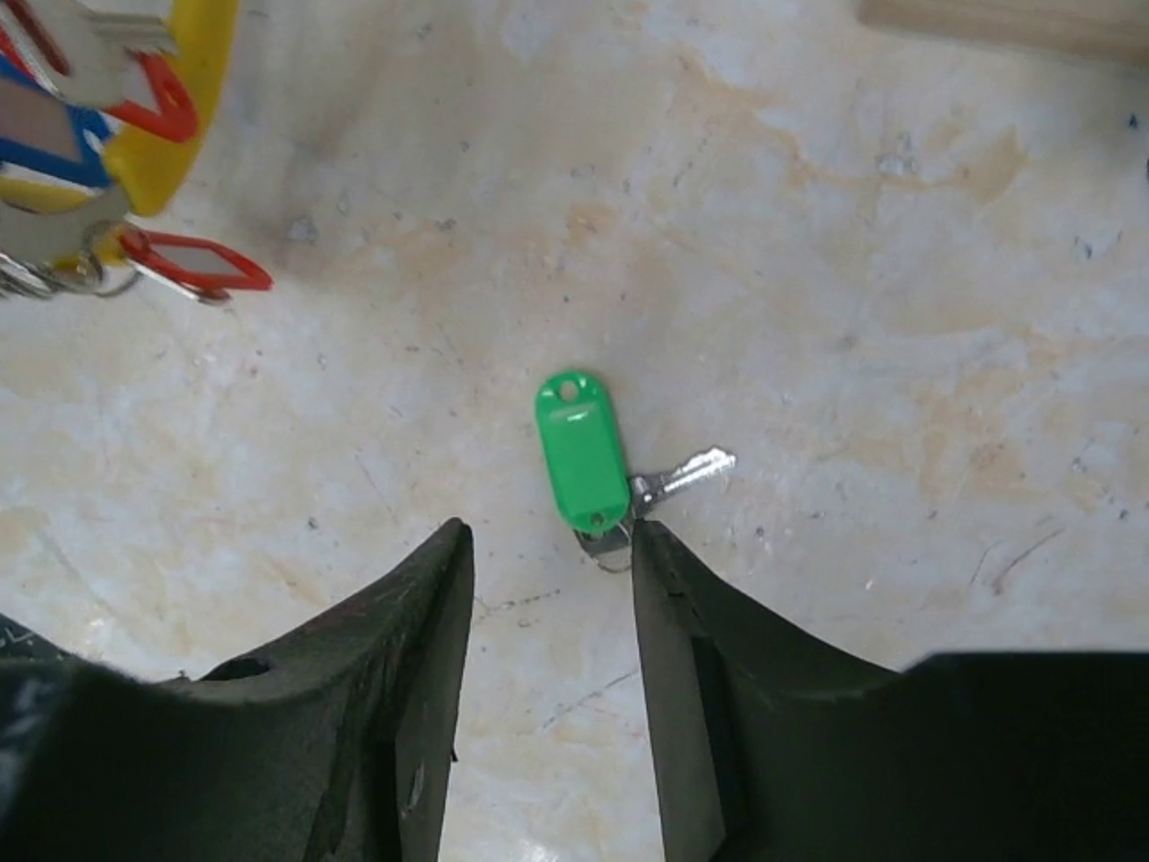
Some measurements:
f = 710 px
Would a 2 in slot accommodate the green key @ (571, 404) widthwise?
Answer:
Yes.
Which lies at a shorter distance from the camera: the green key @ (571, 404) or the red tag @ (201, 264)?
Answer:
red tag
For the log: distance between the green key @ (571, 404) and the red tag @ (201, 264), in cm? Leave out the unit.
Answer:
10.4
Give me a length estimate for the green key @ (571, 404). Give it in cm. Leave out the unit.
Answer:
4.9
